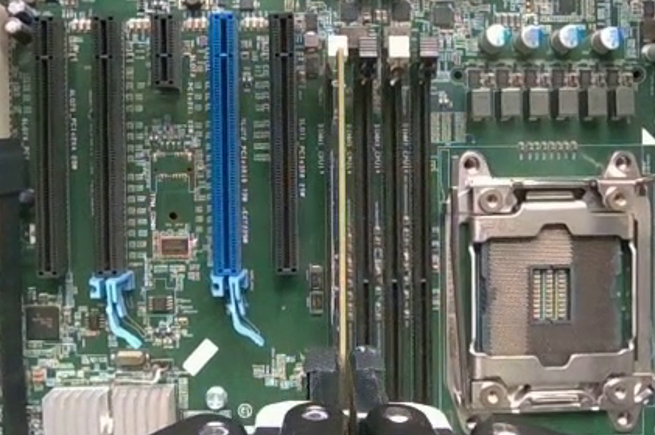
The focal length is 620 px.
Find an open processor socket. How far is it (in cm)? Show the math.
Position in the image: (553, 295)
Endpoints: (553, 179), (553, 412)
Apparent span = 412 - 179 = 233 px
Physical span ≈ 8.4 cm
Distance from the camera = focal length · physical span / apparent span = 620 · 8.4 / 233 = 22.4 cm
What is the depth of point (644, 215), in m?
0.222
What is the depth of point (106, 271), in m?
0.208
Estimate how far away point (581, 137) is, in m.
0.222
